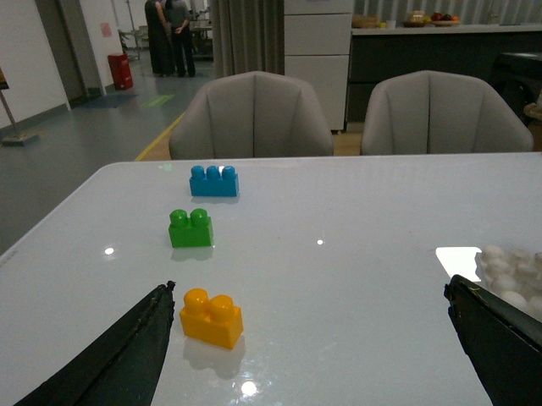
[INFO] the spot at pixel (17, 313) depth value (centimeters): 44
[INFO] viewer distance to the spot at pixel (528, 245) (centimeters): 53
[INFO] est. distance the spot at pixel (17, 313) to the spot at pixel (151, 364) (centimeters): 48
